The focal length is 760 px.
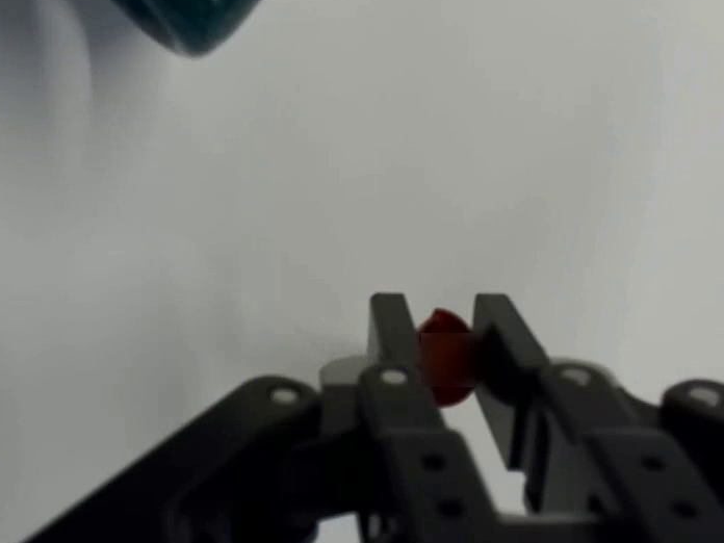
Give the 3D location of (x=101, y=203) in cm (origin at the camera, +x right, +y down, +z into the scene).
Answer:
(-7.6, -2.0, 21.6)

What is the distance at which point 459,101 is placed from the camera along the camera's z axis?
0.838 ft

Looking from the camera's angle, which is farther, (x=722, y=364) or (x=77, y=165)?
(x=722, y=364)

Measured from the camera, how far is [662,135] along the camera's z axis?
299mm

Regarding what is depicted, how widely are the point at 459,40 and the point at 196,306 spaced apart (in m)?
0.12

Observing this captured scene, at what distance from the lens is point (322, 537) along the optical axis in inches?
11.70

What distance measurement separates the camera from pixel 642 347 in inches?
13.30

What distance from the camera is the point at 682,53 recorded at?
289 millimetres

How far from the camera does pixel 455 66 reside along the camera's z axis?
0.25m

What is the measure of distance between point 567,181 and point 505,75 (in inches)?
2.01

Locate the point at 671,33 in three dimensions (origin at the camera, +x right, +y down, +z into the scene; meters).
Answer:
(0.110, -0.085, 0.283)

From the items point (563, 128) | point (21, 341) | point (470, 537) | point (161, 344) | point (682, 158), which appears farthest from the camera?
point (682, 158)

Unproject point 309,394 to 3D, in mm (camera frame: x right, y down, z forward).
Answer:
(-8, 20, 121)

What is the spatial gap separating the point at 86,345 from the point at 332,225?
8.7cm

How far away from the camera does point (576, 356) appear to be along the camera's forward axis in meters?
0.32

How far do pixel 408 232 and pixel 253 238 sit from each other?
56mm

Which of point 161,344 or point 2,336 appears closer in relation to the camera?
point 2,336

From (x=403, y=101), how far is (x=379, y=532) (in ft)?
0.55

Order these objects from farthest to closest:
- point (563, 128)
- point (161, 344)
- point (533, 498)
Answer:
point (563, 128) → point (161, 344) → point (533, 498)

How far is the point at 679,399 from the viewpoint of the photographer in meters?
0.12

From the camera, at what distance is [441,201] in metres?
0.27

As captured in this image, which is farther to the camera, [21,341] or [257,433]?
[21,341]
